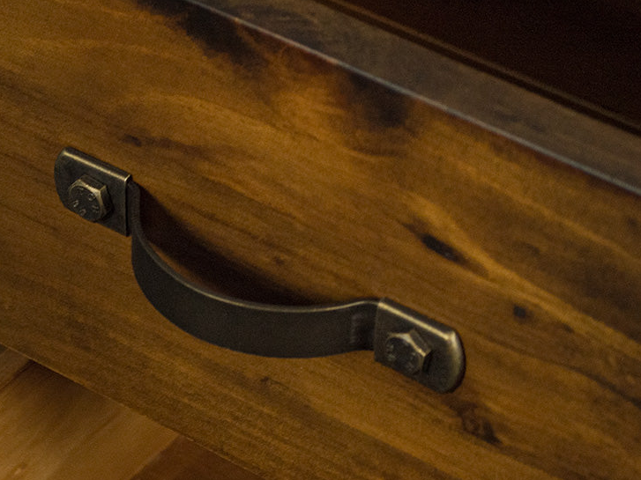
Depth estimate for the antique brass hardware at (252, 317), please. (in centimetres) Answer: Somewhere near 63.9 centimetres.
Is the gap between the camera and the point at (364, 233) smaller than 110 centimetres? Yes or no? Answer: Yes
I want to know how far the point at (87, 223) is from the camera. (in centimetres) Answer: The depth is 68.7 centimetres.
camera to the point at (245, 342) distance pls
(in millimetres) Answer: 646 millimetres from the camera.
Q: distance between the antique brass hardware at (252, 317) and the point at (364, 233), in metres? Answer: I get 0.043 metres.
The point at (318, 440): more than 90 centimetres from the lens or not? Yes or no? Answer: No
